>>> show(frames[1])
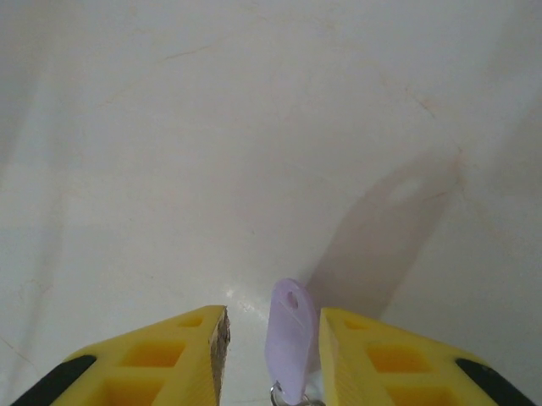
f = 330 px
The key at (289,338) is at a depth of 117 mm.
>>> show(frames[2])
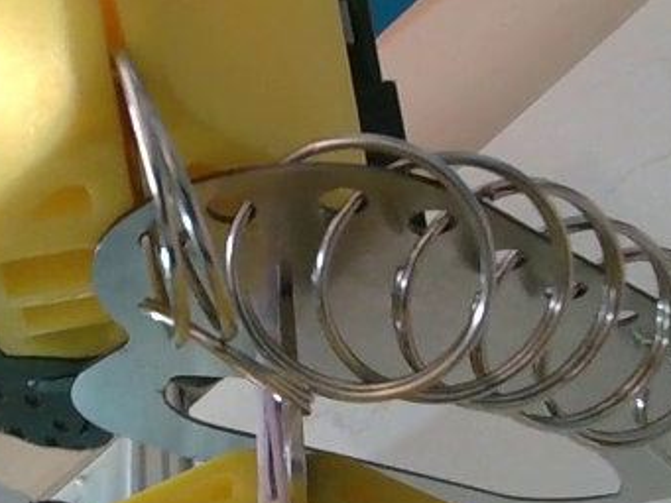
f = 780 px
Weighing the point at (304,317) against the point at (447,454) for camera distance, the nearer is the point at (304,317).
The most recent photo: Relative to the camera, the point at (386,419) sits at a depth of 554 mm.
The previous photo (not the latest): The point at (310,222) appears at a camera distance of 121 mm.
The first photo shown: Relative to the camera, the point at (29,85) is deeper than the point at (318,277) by 87 mm.
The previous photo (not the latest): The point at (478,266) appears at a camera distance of 97 mm.
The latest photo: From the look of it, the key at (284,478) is 75 mm from the camera.
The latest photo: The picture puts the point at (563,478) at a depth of 425 mm.
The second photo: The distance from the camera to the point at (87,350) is 97 mm.
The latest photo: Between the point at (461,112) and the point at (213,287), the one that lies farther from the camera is the point at (461,112).
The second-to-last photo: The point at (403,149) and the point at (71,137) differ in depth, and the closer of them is the point at (403,149).
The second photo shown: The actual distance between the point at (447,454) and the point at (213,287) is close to 451 mm.
